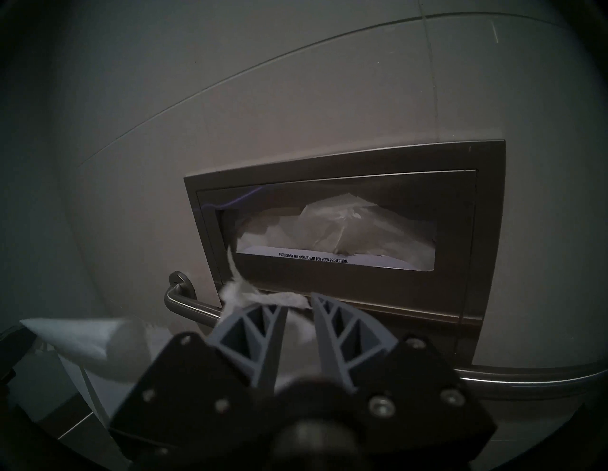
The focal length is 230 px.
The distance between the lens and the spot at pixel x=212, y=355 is 6.7 centimeters.
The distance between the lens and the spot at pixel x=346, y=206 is 26.6 centimeters.
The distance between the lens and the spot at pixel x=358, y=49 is 20.7 centimeters.
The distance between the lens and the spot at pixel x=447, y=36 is 16.6 centimeters.
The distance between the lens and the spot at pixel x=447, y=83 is 18.3 centimeters.
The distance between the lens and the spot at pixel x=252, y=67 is 26.6 centimeters.
